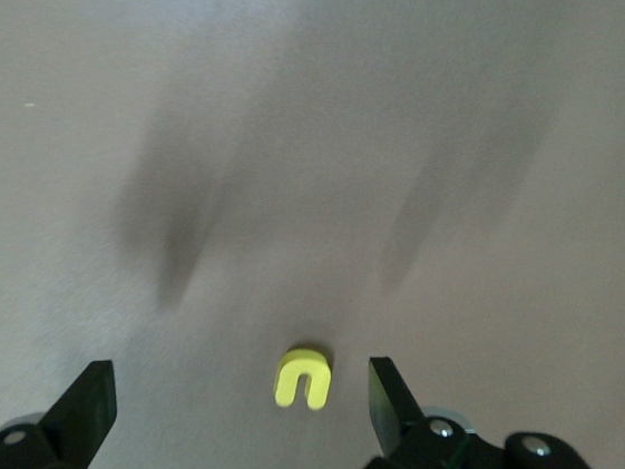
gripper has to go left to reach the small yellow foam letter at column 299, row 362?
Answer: no
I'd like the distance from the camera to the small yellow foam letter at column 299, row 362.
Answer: 18.3 cm
